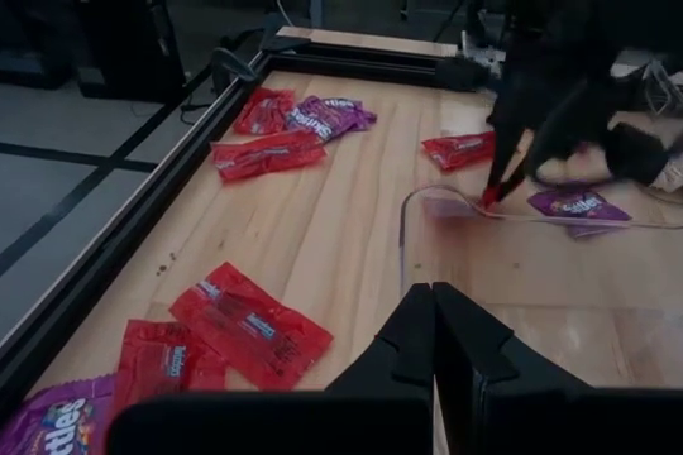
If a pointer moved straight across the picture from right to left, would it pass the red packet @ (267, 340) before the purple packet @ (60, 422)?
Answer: yes
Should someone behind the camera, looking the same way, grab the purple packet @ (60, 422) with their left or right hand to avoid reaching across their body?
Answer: left
